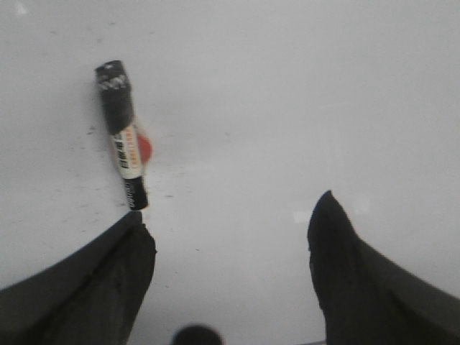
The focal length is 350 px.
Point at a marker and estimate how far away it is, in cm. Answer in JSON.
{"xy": [113, 84], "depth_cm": 22.6}
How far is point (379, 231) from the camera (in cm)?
33.7
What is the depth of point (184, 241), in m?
0.32
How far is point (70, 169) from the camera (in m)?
0.28
